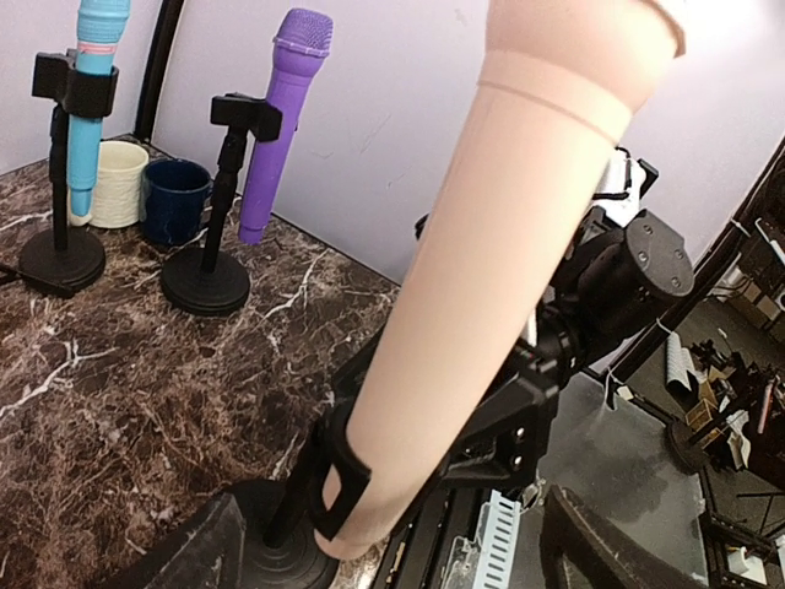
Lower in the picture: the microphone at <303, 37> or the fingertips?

The fingertips.

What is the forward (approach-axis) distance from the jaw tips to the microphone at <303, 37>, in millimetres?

282 millimetres.

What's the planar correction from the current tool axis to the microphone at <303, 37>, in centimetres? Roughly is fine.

Left by 7 centimetres / up by 16 centimetres.

